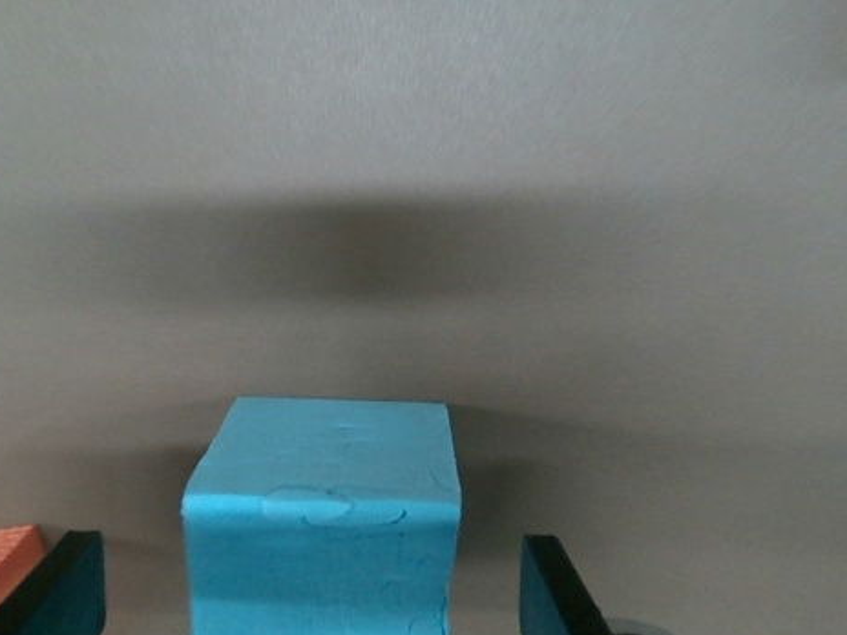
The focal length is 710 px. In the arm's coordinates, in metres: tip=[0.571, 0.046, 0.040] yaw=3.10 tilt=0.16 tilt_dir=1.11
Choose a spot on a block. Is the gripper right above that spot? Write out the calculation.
Block: pixel (320, 502)
Spot straight below the gripper: (315, 550)
Gap right in the picture ≈ 0.002 m
Gap up in the picture ≈ 0.017 m
Picture right, in the arm's axes = (cos(yaw), sin(yaw)) = (cos(3.10), sin(3.10)) = (-0.999, 0.042)
Picture up, in the arm's axes = (-sin(yaw), cos(yaw)) = (-0.042, -0.999)
Move = gap right × picture right + gap up × picture up = 0.002 × (-0.999, 0.042) + 0.017 × (-0.042, -0.999) = (-0.003, -0.017) m
Target = tip + move = (0.571, 0.046) + (-0.003, -0.017) = (0.568, 0.029) m
Distance to move = √((-0.003)² + (-0.017)²) = 0.017 m
Lined up (within 0.02 m)? 0.017 < 0.02, so yes
